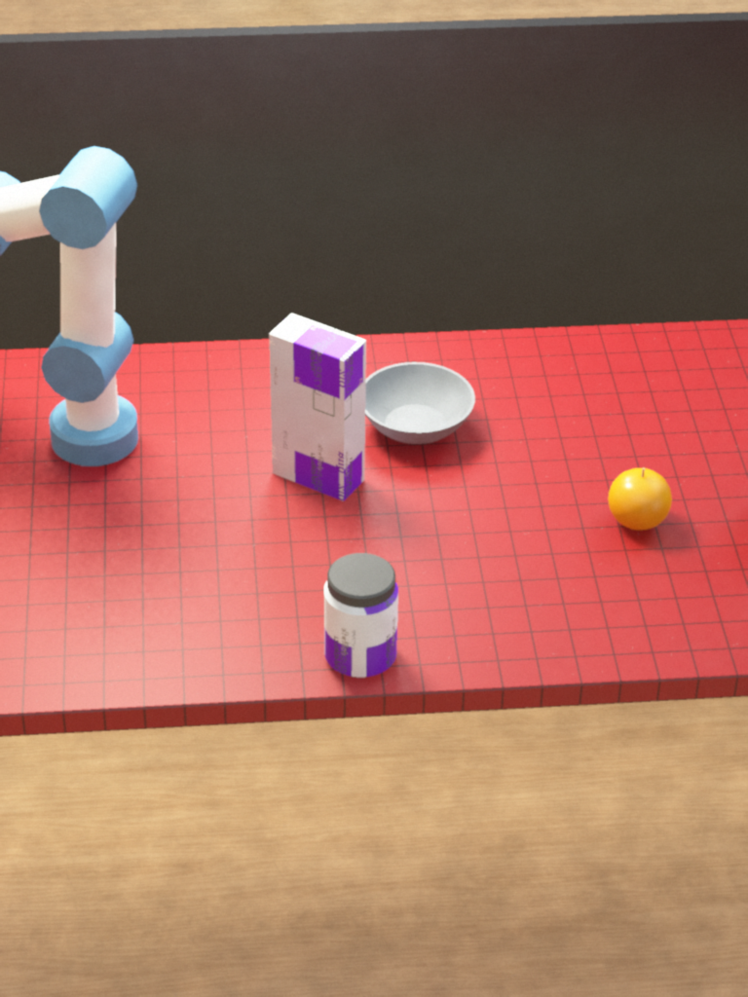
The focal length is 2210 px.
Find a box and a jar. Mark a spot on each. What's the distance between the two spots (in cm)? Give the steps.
Box: pixel (317, 406), depth ~ 221.3 cm
Jar: pixel (360, 614), depth ~ 201.7 cm
Offset across the image ~ 20.3 cm
Depth offset = 221.3 - 201.7 = 19.6 cm
Total distance = sqrt(offset across the image**2 + depth offset**2) = sqrt(20.3**2 + 19.6**2) = 28.2 cm
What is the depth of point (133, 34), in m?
2.57
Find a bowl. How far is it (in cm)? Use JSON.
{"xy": [417, 401], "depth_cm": 239.4}
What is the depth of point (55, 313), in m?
2.80
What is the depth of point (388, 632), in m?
2.04
